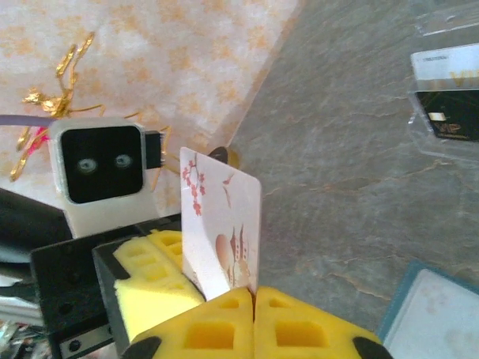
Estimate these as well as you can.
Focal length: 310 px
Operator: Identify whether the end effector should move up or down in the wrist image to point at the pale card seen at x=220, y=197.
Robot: up
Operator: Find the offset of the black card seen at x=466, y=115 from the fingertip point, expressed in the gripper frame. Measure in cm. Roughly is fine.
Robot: right by 16, up by 2, forward by 17
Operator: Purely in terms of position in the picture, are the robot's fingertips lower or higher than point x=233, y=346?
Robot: higher
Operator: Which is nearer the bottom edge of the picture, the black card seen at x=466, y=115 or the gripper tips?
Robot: the gripper tips
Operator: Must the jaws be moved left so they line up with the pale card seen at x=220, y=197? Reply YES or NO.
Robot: YES
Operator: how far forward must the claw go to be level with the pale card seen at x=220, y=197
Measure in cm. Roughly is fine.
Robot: 2
